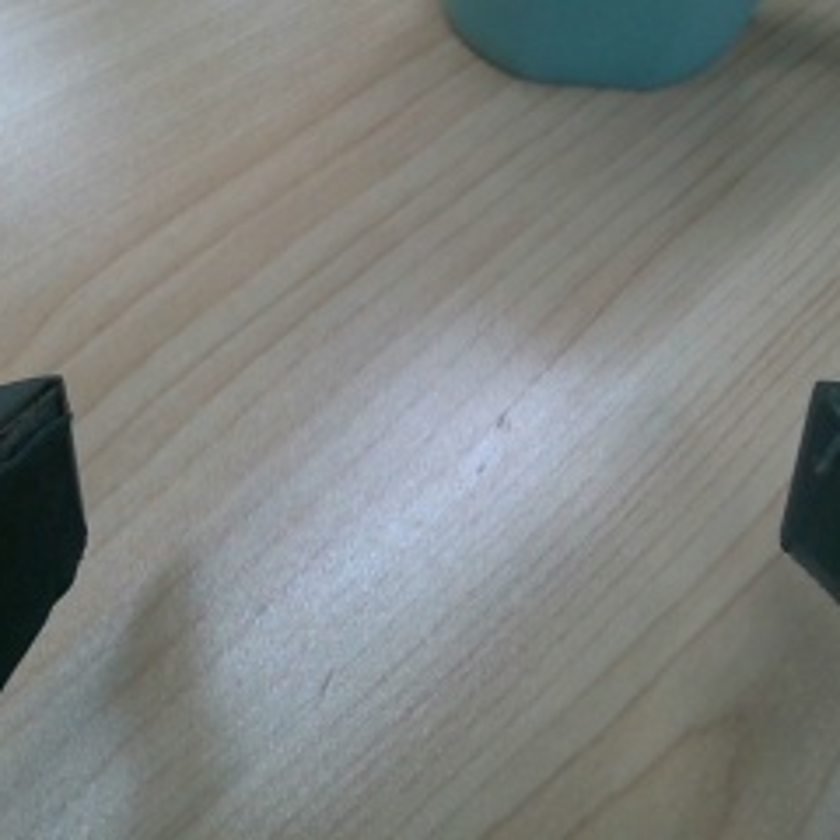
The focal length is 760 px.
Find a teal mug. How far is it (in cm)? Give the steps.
Location: (638, 43)
Edges: (470, 45), (733, 45)
Size in pixels = 733 - 470 = 263 px
Actual size ≈ 5.7 cm
Depth = focal length * actual size / size in pixels = 760 * 5.7 / 263 = 16.5 cm
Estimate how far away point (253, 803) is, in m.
0.102
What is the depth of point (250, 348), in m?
0.136
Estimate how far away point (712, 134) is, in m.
0.161
